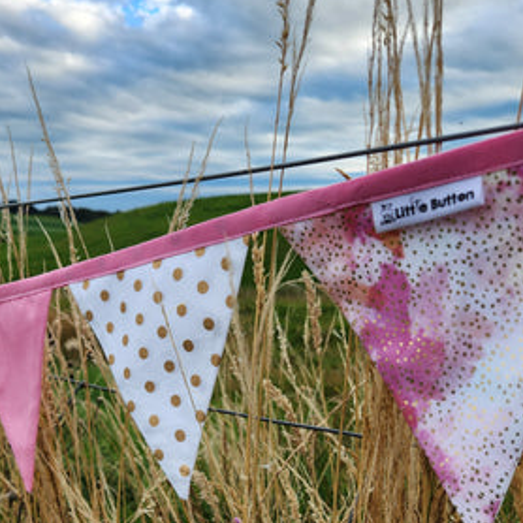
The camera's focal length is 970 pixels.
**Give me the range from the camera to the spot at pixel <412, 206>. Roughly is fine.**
0.45 metres

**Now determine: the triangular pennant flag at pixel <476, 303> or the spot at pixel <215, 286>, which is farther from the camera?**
The spot at pixel <215, 286>

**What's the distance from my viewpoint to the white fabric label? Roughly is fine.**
0.45 metres

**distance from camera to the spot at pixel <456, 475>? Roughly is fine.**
0.45 metres

